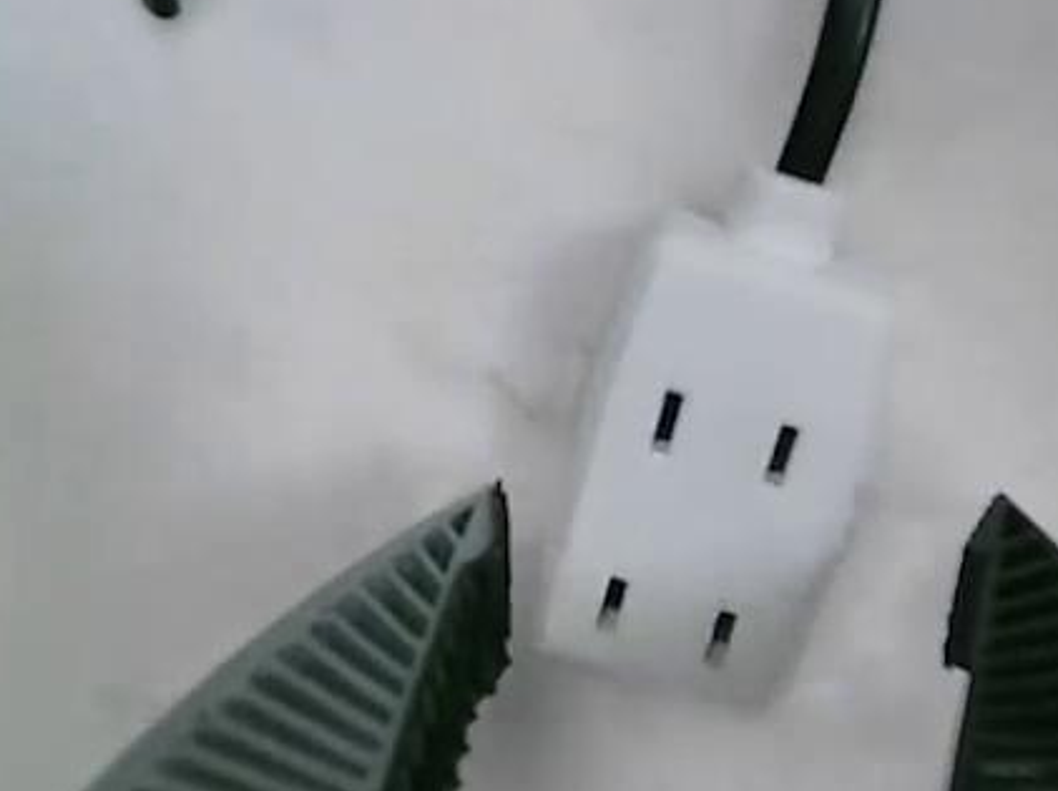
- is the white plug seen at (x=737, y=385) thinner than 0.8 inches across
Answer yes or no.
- No
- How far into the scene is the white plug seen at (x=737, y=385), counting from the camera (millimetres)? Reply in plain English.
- In camera coordinates, the white plug seen at (x=737, y=385) has a depth of 129 millimetres.
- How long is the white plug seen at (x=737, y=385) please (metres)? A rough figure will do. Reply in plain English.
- The real-world length of the white plug seen at (x=737, y=385) comes to approximately 0.06 metres.
